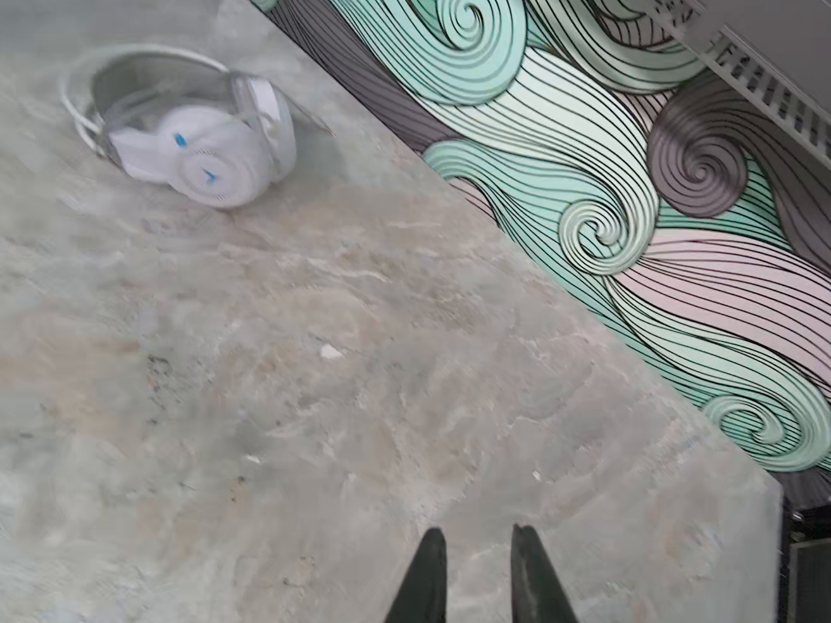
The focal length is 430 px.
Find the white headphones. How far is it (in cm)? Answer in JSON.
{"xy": [188, 123], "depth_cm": 38.9}
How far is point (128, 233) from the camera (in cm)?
41.0
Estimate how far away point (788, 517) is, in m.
0.601
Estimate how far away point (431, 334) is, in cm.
49.5
